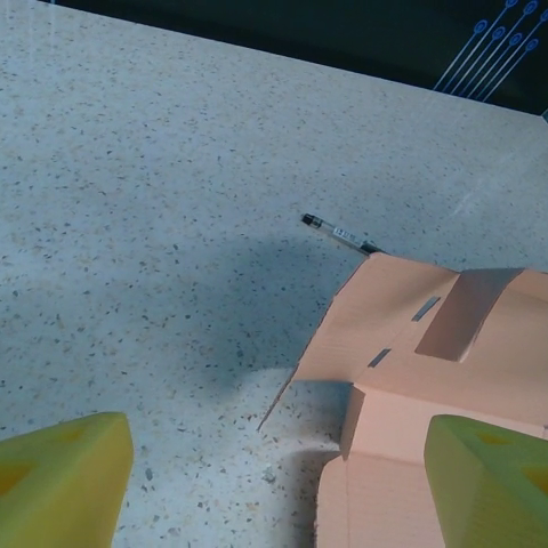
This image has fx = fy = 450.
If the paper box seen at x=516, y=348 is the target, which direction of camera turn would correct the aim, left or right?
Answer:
right
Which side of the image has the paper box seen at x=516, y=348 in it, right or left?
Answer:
right
